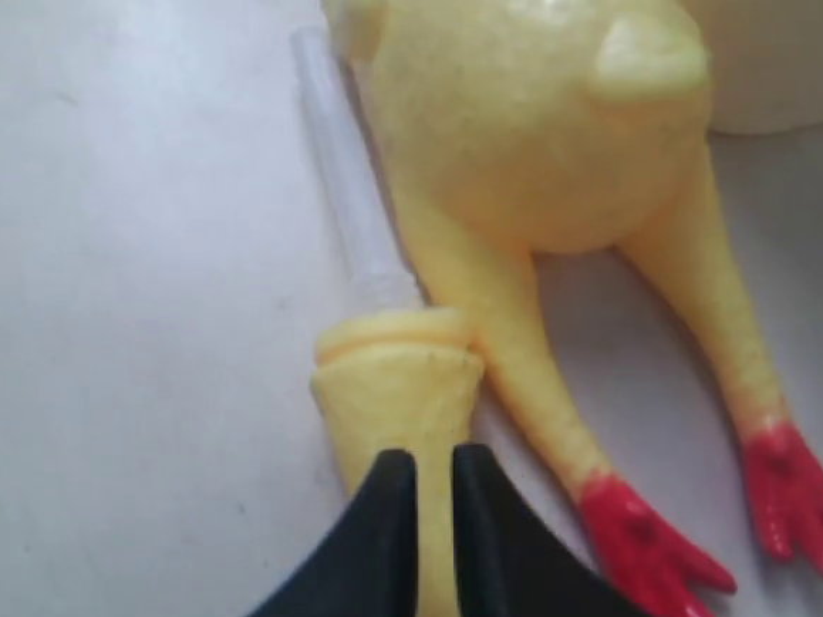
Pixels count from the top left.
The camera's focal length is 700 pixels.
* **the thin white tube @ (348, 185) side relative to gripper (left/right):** left
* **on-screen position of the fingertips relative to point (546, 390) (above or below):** below
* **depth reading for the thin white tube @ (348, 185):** 20.2 centimetres
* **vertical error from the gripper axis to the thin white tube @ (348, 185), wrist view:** up: 3.7 centimetres
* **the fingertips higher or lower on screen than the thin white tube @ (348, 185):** lower
